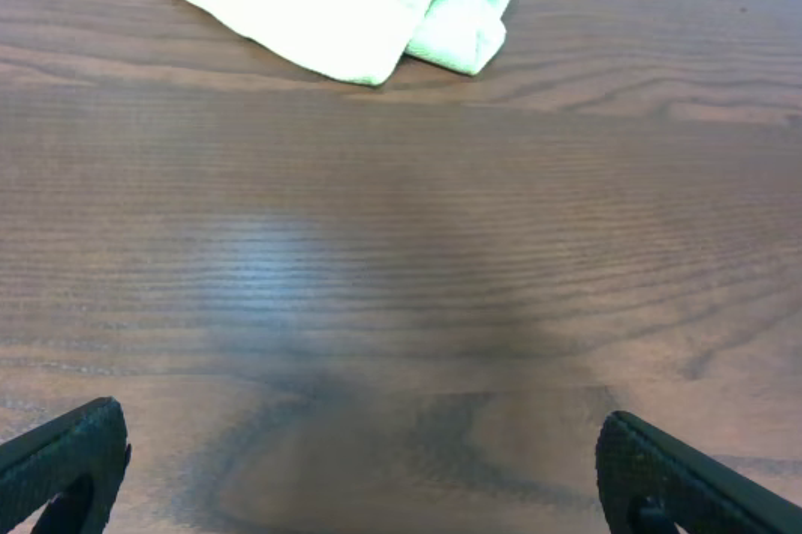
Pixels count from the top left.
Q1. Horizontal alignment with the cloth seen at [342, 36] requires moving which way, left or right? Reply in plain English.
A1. Looks like left.

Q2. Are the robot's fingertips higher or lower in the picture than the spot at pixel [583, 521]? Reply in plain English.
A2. The robot's fingertips are higher in the picture.

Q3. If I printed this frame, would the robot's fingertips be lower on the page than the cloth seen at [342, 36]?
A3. Yes.

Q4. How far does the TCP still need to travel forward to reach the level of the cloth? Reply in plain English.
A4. It's 26 centimetres.

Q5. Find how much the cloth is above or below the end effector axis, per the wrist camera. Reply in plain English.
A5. 8 centimetres up in the wrist view.

